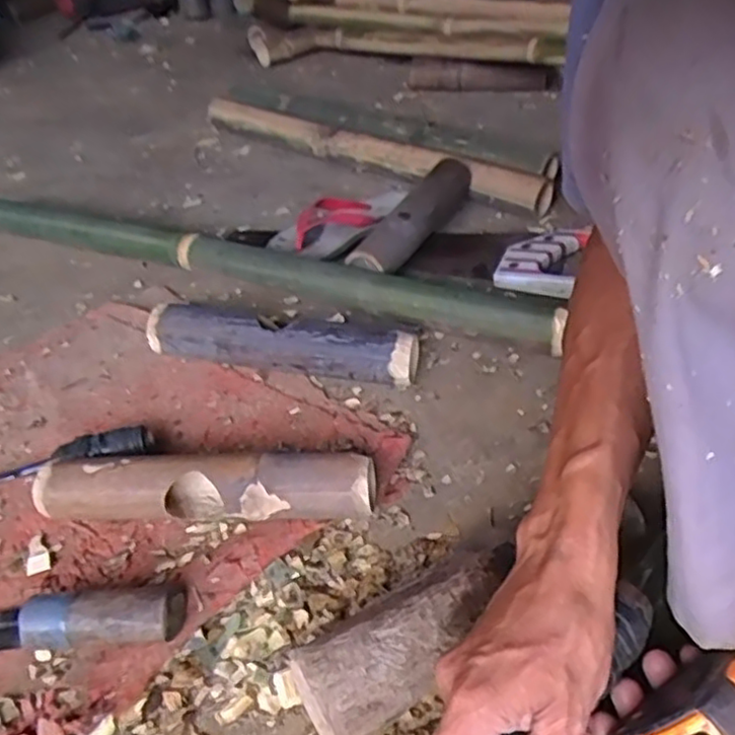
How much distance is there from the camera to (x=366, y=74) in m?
1.233

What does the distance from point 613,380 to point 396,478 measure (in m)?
0.271

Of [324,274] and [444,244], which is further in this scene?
[444,244]

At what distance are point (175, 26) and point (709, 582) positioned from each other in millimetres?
1562

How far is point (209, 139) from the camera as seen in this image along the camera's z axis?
3.805 feet

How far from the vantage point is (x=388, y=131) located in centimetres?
99.1

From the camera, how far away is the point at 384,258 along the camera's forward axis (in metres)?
0.751

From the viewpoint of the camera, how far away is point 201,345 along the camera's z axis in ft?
2.260

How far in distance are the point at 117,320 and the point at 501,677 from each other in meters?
0.640

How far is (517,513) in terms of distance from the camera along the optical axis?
1.817 feet

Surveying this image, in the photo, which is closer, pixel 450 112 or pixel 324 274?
pixel 324 274

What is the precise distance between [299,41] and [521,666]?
1.283 meters

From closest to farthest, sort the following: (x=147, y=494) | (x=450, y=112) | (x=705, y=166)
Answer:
(x=705, y=166) → (x=147, y=494) → (x=450, y=112)

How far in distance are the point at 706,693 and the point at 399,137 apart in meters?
0.813

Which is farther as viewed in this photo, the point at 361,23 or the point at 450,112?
the point at 361,23

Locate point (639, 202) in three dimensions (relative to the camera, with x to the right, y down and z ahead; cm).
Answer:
(7.2, -4.4, 18.4)

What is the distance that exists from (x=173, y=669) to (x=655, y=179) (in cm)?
44.5

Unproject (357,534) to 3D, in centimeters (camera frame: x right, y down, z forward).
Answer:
(-0.8, 13.5, 54.9)

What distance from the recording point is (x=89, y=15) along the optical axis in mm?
1816

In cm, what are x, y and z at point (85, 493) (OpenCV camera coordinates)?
(-22.6, 10.1, 54.4)

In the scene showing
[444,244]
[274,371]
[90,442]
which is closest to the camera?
[90,442]

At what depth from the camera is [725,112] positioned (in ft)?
0.518

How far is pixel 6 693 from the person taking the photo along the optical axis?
0.460m
